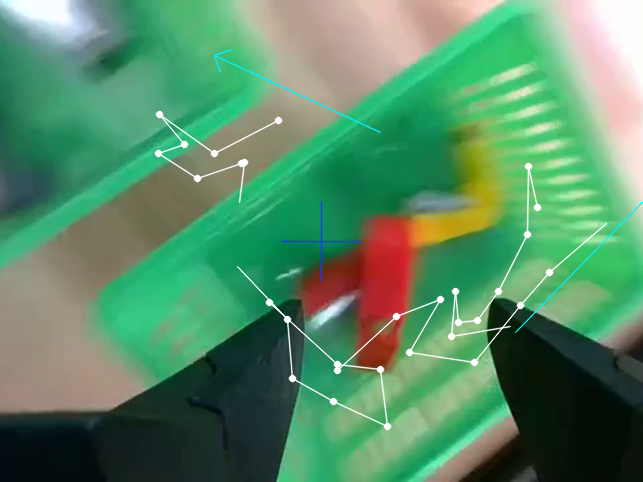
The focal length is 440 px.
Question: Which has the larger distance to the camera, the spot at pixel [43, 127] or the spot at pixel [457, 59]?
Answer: The spot at pixel [43, 127].

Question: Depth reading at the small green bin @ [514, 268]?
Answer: 0.192 meters.

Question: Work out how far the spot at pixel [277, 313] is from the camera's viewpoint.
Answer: 0.096 meters.

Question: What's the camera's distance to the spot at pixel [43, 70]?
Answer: 0.156 meters.

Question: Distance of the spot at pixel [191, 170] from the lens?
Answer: 0.173 meters.

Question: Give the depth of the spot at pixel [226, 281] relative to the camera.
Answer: 0.180 meters.

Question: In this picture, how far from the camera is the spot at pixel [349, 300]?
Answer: 0.173 meters.

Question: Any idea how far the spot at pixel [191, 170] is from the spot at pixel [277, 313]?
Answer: 0.097 meters.

